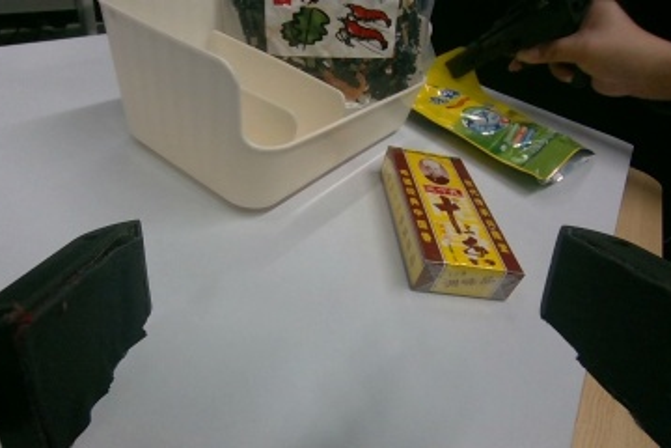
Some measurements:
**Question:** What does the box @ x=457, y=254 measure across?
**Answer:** 6.2 cm

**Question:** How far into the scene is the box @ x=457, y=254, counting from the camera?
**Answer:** 21.9 cm

